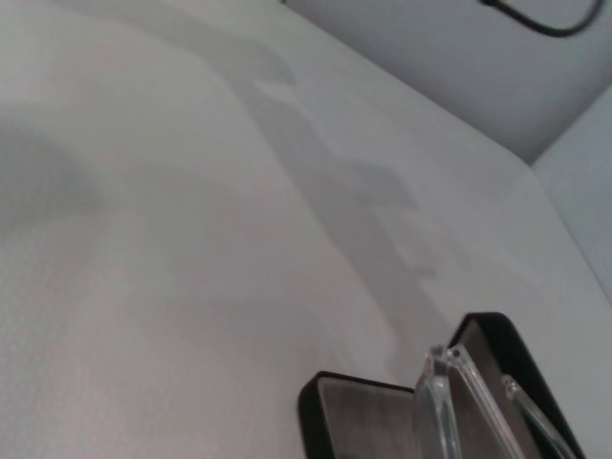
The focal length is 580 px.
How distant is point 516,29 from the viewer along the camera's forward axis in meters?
0.675

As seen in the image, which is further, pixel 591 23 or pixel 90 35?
pixel 591 23

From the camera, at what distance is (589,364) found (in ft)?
1.626

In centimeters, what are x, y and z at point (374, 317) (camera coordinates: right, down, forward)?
(3.8, 5.2, 35.2)

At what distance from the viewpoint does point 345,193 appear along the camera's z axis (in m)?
0.437

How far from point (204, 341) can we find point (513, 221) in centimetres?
45.5

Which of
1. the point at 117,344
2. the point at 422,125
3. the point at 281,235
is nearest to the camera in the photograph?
the point at 117,344

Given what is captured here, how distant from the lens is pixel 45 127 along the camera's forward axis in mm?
293

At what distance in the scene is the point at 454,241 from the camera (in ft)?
1.634

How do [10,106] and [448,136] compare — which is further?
[448,136]

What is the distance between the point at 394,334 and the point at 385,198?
150 mm

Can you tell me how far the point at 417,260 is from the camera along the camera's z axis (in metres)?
0.434

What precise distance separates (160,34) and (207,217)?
18.5 centimetres

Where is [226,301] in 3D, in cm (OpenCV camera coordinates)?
(-4.3, 3.5, 28.6)

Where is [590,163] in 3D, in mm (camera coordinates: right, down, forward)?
(339, -83, 713)

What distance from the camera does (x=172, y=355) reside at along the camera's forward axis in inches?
9.69

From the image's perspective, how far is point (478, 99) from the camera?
0.738 metres

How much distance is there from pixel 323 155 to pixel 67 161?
0.217 metres

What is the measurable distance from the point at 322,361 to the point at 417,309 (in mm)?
112

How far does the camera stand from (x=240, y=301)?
0.292 meters

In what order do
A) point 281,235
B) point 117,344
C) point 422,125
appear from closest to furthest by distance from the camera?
point 117,344, point 281,235, point 422,125

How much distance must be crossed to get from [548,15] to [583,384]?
0.424m

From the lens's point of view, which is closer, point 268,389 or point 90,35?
point 268,389
